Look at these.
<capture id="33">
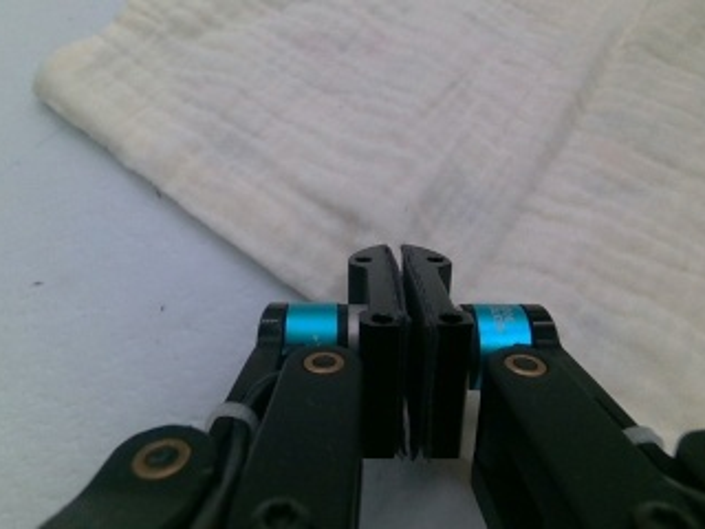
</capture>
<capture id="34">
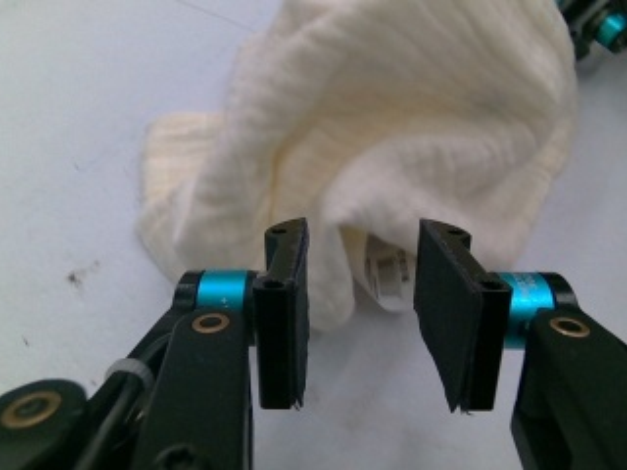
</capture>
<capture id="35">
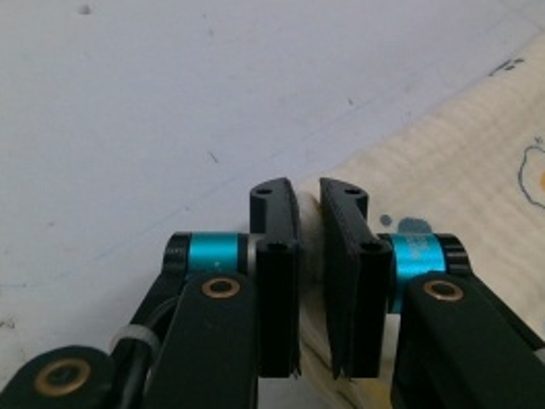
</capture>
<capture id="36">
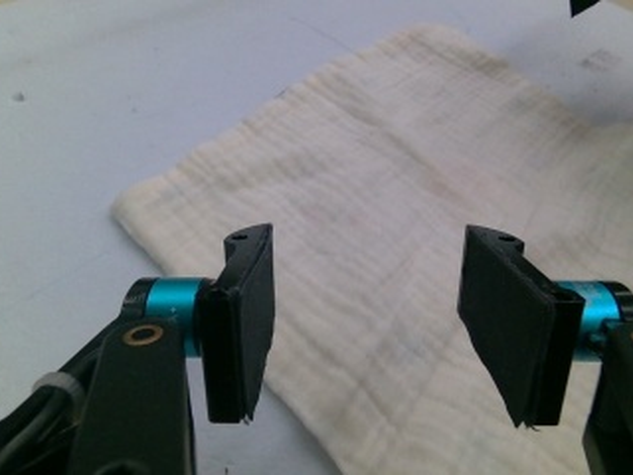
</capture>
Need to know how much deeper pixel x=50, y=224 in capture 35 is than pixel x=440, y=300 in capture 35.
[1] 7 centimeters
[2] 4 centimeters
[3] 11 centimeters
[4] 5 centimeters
1
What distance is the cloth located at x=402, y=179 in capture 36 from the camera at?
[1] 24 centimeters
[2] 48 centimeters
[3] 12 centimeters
1
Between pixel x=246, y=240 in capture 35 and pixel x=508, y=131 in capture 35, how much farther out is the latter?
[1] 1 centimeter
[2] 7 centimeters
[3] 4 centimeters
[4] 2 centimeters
2
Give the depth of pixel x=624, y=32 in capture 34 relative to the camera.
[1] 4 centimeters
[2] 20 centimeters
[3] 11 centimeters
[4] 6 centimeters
2
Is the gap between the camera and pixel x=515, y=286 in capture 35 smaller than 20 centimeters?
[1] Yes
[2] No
1
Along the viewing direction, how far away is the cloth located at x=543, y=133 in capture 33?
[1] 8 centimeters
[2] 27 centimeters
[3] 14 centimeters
3
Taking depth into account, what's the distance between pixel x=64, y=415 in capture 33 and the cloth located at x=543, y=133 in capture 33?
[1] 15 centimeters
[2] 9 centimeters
1
